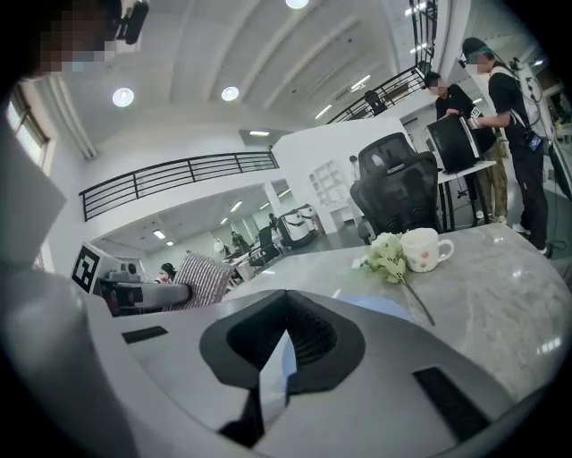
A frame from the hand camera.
Input: Which one is deeper in the image, the spot at pixel (314, 239) or the spot at pixel (339, 164)?
Output: the spot at pixel (314, 239)
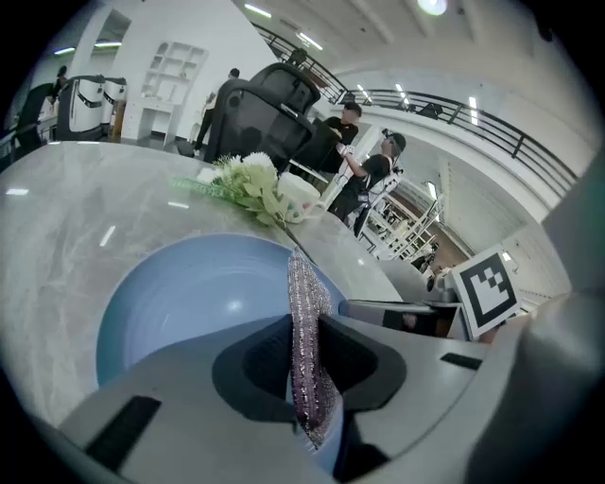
Input: Which one is deeper in the image, the spot at pixel (351, 239) or the spot at pixel (375, 148)?
Output: the spot at pixel (375, 148)
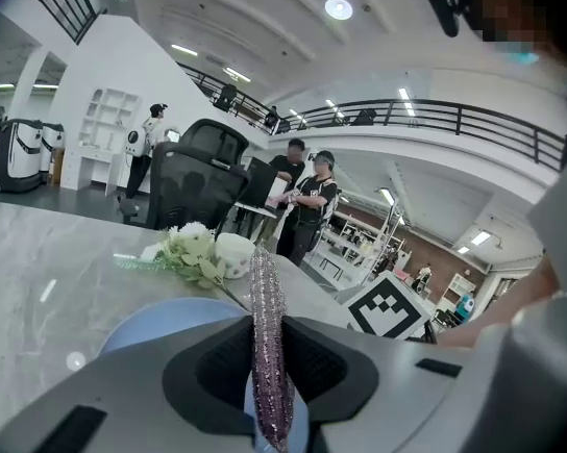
Input: Which one is deeper in the image, the spot at pixel (372, 312) or the spot at pixel (179, 211)?
Output: the spot at pixel (179, 211)
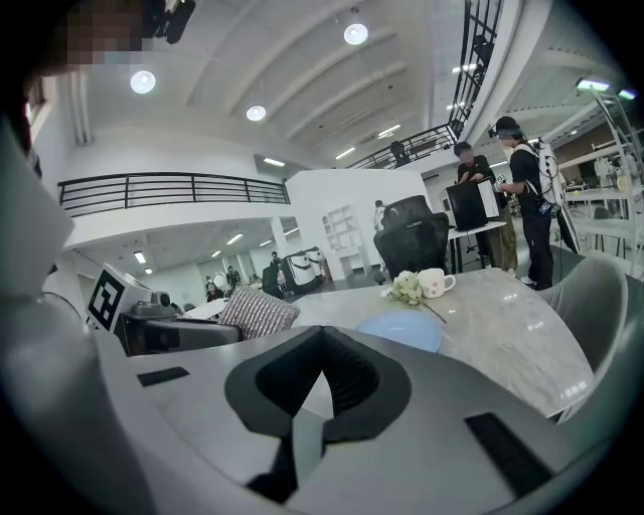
Input: Which one is deeper in the image, the spot at pixel (211, 206) or the spot at pixel (344, 249)?
Output: the spot at pixel (344, 249)
